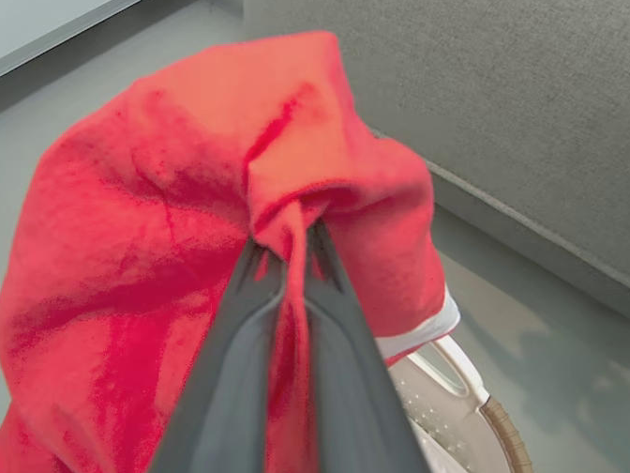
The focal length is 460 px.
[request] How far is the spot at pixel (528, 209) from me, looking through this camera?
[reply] Roughly 382 mm.
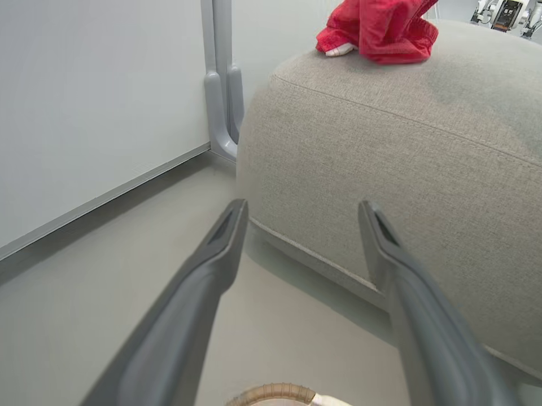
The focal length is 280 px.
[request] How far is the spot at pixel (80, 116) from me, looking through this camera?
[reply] Roughly 421 mm.
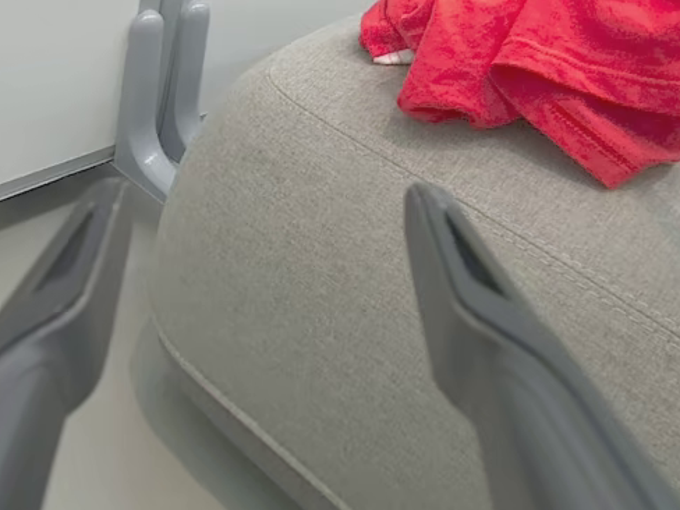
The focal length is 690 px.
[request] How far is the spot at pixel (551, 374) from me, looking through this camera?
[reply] Roughly 76 mm.
